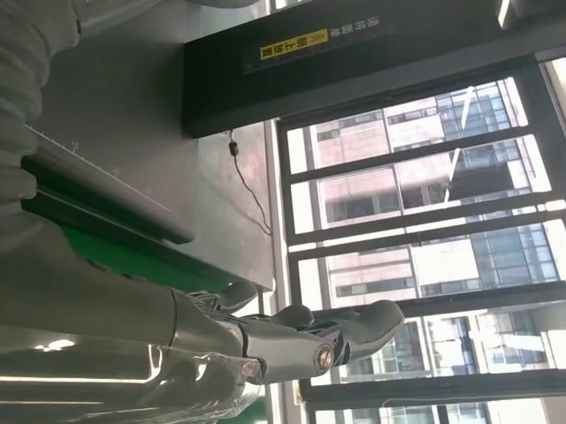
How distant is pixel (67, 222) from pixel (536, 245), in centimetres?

247.8 cm

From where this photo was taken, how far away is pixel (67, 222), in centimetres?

38.0 cm

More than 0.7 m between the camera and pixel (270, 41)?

nope

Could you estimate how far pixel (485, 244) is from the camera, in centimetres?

228.5 cm

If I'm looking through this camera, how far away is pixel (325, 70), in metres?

0.455 m

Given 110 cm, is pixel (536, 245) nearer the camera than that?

nope

